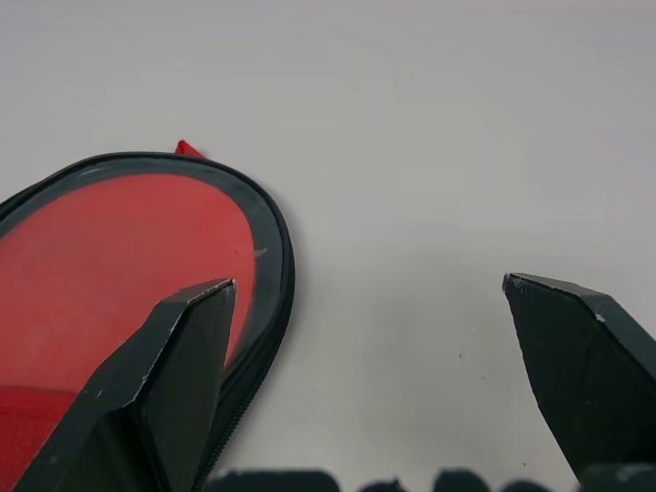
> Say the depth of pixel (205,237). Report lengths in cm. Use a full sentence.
Pixel (205,237) has a depth from the camera of 19.0 cm.
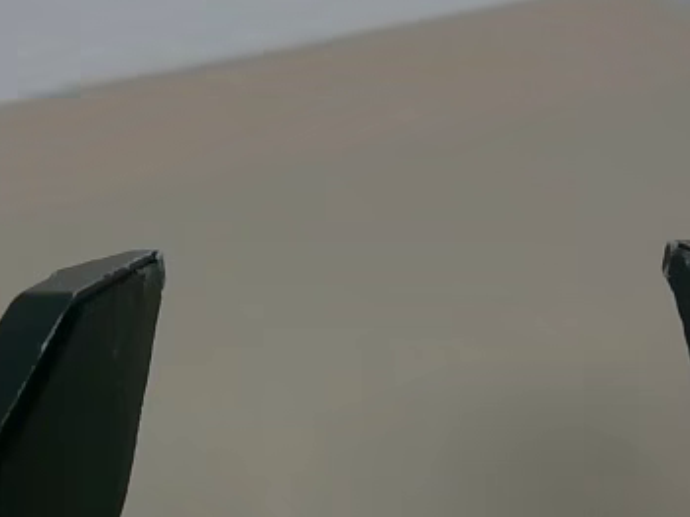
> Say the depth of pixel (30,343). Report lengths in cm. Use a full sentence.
Pixel (30,343) has a depth from the camera of 7.0 cm.
